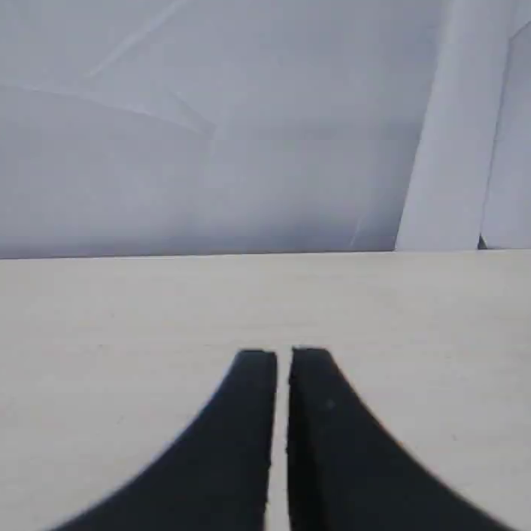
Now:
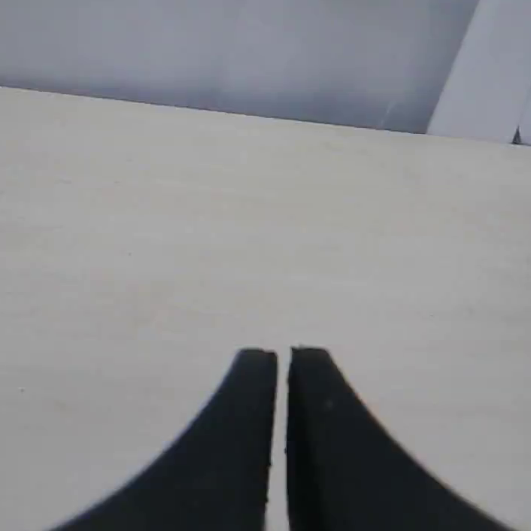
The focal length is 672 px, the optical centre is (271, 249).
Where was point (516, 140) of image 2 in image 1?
[480, 245]
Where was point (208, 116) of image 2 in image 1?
[186, 261]
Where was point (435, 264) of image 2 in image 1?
[416, 386]
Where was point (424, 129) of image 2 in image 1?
[392, 246]
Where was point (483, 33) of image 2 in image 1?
[432, 154]
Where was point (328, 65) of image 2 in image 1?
[293, 198]
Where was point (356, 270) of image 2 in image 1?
hidden
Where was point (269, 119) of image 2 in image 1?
[244, 255]
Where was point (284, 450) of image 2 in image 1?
on the gripper
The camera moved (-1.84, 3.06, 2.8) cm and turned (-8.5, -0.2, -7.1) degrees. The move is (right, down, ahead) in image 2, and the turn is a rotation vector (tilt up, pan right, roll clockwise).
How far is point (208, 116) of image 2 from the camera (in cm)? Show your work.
Same point in image 1: (186, 261)
Lens distortion: small
With the camera's turn undone = (186, 261) rotated by (8.5, 0.2, 7.1) degrees = (193, 150)
Shift in y = 150 − 116 = 34 px
Pixels from centre = 150 − 249 = -99 px
Depth = (focal length × move down − pixels from centre × move ahead) / shift = (672 × 3.06 − (-99) × 2.8) / 34 = (2056.32 − (-277.2)) / 34 = 2333.52 / 34 = 68.6 cm
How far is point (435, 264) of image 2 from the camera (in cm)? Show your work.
Same point in image 1: (416, 386)
Lens distortion: small
With the camera's turn undone = (416, 386) rotated by (8.5, 0.2, 7.1) degrees = (404, 301)
Shift in y = 301 − 264 = 37 px
Pixels from centre = 301 − 249 = 52 px
Depth = (focal length × move down − pixels from centre × move ahead) / shift = (672 × 3.06 − 52 × 2.8) / 37 = (2056.32 − 145.6) / 37 = 1910.72 / 37 = 51.6 cm
